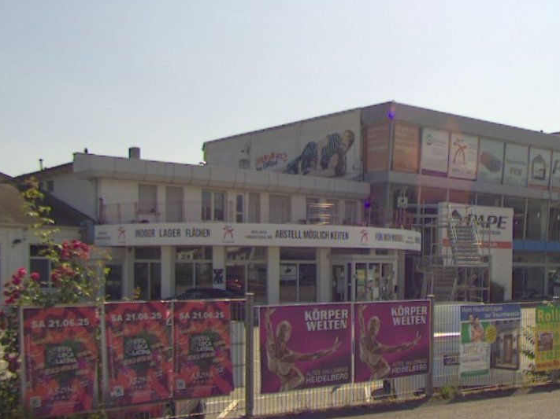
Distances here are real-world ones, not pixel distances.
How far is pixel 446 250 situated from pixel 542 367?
3394 centimetres

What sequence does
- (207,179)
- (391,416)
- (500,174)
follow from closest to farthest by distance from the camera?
(391,416), (207,179), (500,174)

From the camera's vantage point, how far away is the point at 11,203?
3691 cm

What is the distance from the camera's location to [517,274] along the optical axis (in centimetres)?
5836

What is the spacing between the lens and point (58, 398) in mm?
6251

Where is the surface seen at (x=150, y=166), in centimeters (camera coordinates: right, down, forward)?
(-574, -180, 3586)

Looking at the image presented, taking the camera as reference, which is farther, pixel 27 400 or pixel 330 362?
pixel 330 362

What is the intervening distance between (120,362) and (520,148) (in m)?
46.4

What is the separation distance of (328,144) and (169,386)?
132ft

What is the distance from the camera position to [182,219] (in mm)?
31457

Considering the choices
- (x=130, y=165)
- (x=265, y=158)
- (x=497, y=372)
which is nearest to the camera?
(x=497, y=372)

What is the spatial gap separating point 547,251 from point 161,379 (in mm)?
50381

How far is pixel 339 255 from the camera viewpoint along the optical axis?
31936 mm

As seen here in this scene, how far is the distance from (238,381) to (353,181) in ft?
118

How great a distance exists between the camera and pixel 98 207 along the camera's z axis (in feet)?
115

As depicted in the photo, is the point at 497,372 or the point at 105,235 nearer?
the point at 497,372

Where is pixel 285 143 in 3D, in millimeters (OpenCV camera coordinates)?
(429, -3951, 50189)

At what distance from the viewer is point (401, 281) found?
37786 millimetres

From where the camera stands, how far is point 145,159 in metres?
35.7

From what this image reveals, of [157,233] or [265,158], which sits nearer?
[157,233]

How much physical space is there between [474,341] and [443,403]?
3.88 ft

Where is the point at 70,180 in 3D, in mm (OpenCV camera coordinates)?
(-9804, -1249, 38002)

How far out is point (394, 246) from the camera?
3396 cm
